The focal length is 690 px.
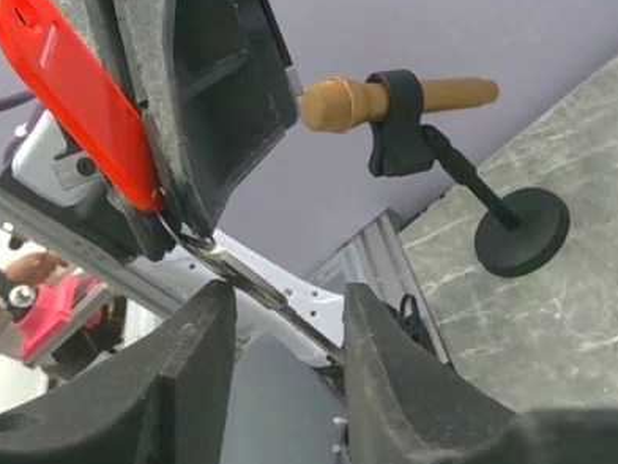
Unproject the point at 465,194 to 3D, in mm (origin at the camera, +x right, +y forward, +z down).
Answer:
(197, 857, -47)

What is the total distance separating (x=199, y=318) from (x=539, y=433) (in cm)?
8.7

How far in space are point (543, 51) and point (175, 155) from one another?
795mm

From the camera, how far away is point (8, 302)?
1489mm

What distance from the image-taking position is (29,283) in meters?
1.519

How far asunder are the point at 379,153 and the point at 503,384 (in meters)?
0.253

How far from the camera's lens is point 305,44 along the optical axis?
78.4 centimetres

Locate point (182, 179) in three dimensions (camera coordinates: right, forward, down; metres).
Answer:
(-0.024, 0.130, -0.010)

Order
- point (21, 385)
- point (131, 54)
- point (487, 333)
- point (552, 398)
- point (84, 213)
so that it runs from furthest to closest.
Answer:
point (21, 385) > point (487, 333) > point (552, 398) > point (84, 213) > point (131, 54)

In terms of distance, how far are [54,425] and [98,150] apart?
59mm

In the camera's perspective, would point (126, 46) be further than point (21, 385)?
No

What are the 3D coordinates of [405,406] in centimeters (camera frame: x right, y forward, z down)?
(1.1, 7.9, 2.0)

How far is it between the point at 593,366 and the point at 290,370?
0.408 metres

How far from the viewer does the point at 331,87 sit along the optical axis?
58.3 centimetres

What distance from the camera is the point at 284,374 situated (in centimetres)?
90.4

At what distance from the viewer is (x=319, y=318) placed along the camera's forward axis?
2.022 feet

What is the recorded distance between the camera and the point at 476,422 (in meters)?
0.073

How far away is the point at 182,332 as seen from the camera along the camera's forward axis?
107mm

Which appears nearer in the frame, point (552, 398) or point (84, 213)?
point (84, 213)

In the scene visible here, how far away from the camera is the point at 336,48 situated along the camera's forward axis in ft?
2.605

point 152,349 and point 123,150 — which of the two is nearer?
point 152,349

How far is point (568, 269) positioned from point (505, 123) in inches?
10.42

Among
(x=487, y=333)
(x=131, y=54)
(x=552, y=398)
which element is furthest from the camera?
(x=487, y=333)
